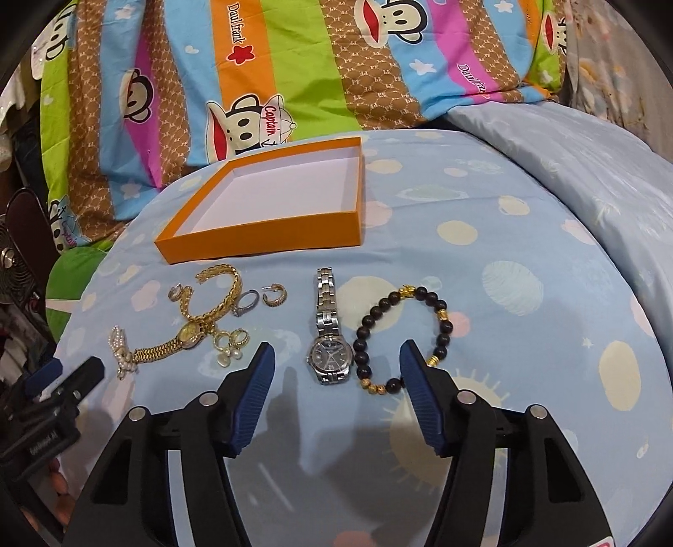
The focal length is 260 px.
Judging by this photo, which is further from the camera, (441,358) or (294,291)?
(294,291)

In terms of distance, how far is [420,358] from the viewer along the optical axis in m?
0.10

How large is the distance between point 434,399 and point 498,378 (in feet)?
0.23

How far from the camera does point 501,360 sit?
0.403 ft

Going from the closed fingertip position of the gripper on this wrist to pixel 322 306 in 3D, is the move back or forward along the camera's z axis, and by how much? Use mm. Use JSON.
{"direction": "forward", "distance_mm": 33}

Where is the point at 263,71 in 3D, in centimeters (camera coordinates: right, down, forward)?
(-17.4, -49.4, 44.0)

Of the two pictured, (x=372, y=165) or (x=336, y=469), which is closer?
(x=336, y=469)

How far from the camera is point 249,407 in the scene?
8.0 cm

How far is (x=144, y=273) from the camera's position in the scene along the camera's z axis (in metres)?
0.25

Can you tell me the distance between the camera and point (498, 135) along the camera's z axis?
0.973ft

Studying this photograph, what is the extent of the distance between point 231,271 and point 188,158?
492 millimetres

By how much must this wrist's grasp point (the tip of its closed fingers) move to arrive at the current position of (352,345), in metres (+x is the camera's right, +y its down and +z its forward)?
(0.007, -0.001, 0.020)

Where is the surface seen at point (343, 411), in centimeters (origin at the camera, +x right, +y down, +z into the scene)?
(0.2, 6.7, 12.4)

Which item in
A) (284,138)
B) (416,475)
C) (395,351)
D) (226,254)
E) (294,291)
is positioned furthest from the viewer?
(284,138)

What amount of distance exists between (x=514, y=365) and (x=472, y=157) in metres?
0.30

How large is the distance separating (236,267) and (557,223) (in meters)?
0.31

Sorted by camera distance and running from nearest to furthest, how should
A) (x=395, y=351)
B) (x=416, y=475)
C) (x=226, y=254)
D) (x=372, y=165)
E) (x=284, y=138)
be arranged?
(x=416, y=475)
(x=395, y=351)
(x=226, y=254)
(x=372, y=165)
(x=284, y=138)

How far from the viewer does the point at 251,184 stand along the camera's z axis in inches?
13.07

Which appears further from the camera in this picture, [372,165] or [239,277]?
[372,165]

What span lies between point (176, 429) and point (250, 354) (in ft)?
0.31

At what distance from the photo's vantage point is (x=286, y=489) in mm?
99

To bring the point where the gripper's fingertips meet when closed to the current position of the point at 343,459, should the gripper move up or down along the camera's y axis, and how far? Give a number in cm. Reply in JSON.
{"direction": "down", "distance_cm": 5.0}

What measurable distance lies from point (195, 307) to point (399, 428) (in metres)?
0.18

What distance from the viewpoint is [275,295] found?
186 millimetres

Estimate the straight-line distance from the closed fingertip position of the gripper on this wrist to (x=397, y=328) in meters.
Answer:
0.04

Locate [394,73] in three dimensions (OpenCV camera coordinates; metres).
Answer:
(0.129, -0.481, 0.443)

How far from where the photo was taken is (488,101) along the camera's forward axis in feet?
1.39
